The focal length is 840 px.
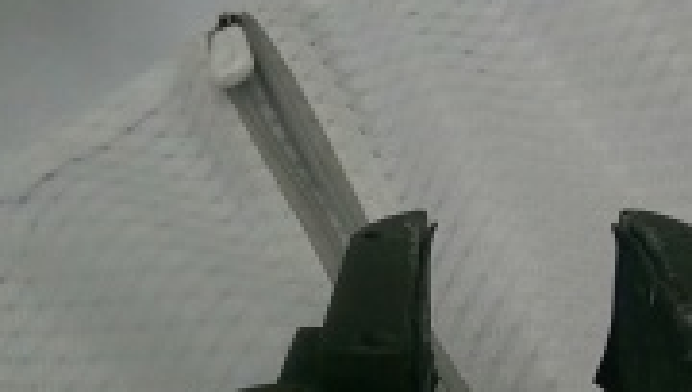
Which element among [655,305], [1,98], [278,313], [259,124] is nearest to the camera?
[655,305]

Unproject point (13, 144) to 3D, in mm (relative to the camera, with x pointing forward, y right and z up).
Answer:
(229, -83, 13)

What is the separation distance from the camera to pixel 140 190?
0.684ft

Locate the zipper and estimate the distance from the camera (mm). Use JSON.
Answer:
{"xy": [297, 151], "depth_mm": 201}

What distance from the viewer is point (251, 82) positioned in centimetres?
21.6

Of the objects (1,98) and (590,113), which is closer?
(590,113)

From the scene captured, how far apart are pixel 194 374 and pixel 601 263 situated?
0.290ft

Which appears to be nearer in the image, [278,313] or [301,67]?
[278,313]

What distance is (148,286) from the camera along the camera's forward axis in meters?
0.194

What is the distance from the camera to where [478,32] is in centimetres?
20.6

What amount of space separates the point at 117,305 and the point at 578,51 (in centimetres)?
12.1

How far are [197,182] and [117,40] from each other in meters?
0.057

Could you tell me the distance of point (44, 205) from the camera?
215mm

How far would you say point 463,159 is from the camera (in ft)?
0.616

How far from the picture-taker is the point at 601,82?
18.9 cm

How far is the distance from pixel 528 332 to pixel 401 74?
7.4cm

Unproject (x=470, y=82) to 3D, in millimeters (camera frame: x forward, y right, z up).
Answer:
(199, 30, 27)

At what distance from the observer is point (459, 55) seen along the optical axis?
0.204 meters
